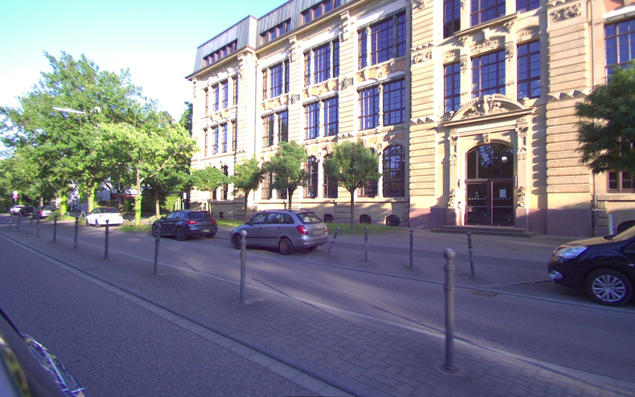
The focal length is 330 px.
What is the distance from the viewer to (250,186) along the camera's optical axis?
79.5 ft

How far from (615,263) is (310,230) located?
24.7ft

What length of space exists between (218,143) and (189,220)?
21.7 metres

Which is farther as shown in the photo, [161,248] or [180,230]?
[180,230]

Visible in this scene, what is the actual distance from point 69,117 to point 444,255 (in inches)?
1342

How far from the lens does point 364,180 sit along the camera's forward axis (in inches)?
696

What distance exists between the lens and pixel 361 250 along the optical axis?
37.9ft

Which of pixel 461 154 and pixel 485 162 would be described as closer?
pixel 461 154

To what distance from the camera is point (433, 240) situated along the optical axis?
14.7m

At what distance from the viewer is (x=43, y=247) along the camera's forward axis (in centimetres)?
1108

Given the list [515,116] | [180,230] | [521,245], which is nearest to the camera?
[521,245]

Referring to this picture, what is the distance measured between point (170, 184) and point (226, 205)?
5869 millimetres

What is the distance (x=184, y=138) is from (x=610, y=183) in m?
23.8

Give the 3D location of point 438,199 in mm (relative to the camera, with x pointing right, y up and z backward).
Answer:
(7661, -157, -20083)

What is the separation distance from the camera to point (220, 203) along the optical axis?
114ft

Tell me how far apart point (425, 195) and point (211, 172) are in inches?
674

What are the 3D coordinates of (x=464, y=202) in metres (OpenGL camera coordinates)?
(8.93, -0.28, -19.44)

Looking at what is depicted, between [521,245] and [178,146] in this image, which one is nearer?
[521,245]

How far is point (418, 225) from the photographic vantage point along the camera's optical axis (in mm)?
20691

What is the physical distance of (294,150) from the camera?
20918 millimetres

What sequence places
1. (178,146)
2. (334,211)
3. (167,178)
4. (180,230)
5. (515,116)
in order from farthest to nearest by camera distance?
(167,178) > (334,211) > (178,146) > (515,116) > (180,230)

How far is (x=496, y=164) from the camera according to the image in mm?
32967

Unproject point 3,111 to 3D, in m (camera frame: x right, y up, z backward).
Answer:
(-22.57, 6.09, -24.07)
